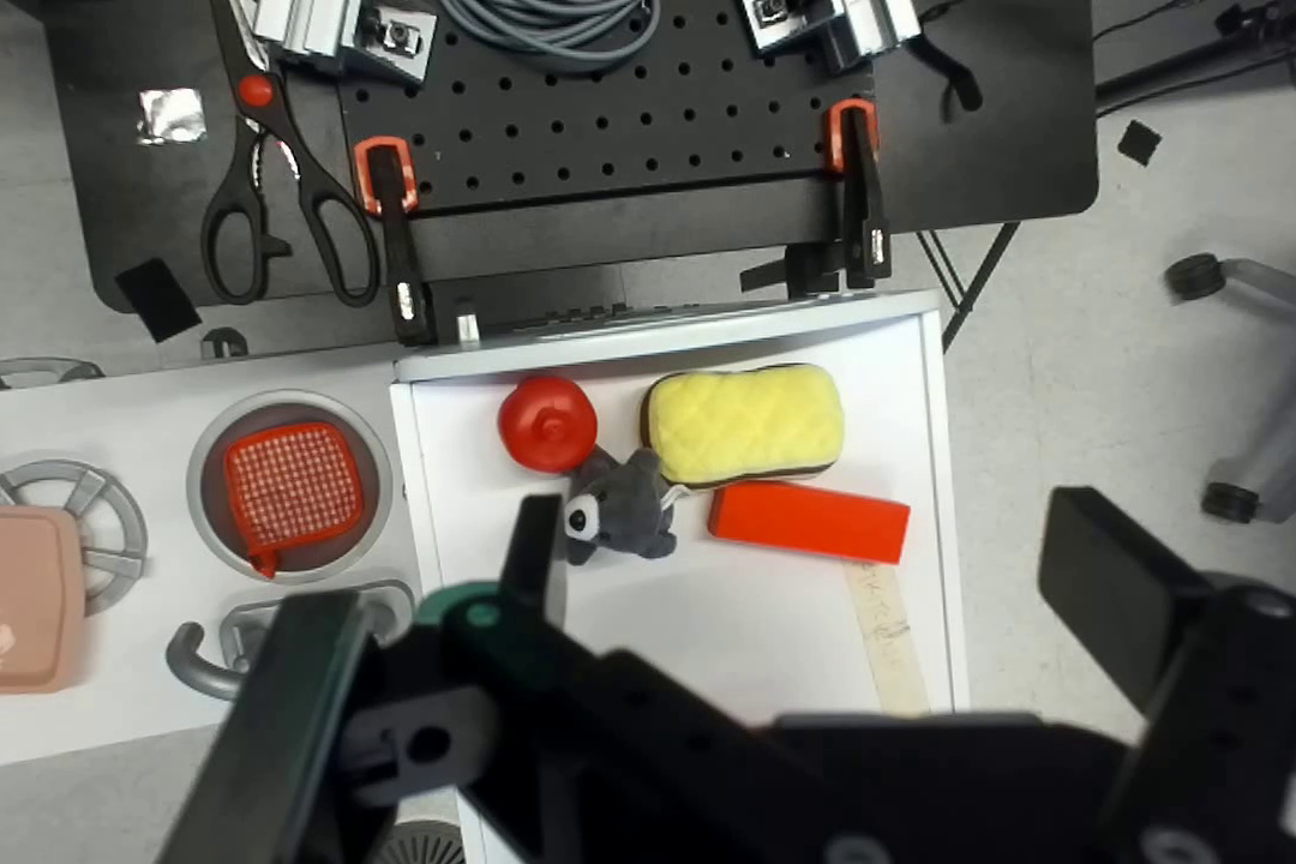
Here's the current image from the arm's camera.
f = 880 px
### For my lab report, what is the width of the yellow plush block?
About 4.4 cm

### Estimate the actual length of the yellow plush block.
About 8.5 cm

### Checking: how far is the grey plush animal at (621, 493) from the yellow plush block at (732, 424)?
About 5.4 cm

